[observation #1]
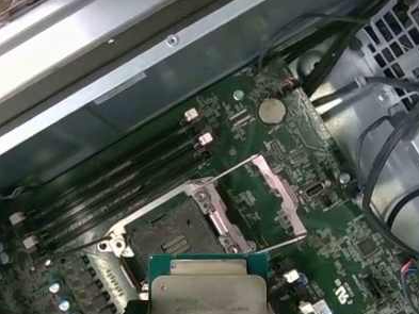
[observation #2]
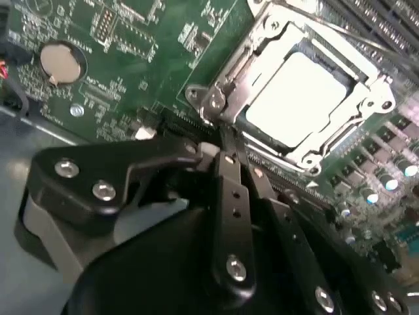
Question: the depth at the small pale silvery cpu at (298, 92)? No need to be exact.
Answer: about 13 cm

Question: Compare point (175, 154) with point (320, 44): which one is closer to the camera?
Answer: point (175, 154)

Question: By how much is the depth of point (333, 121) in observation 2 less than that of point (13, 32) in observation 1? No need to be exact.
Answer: 20 cm

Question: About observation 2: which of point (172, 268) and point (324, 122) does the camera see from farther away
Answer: point (324, 122)

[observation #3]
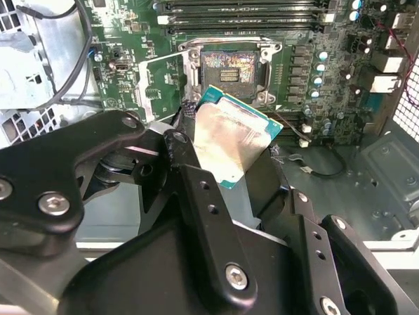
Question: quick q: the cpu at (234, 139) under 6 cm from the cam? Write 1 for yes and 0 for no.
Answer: 0

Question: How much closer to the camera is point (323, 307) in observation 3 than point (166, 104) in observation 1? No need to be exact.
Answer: 24 cm

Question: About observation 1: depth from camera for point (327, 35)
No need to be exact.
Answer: about 34 cm

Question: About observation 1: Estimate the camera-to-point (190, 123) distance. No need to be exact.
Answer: about 31 cm

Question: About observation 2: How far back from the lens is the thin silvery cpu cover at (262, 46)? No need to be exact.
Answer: about 12 cm

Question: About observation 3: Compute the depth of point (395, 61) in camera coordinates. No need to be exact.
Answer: about 25 cm

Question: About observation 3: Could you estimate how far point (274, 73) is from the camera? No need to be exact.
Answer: about 29 cm

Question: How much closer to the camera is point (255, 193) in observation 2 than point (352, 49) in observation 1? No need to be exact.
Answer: 24 cm

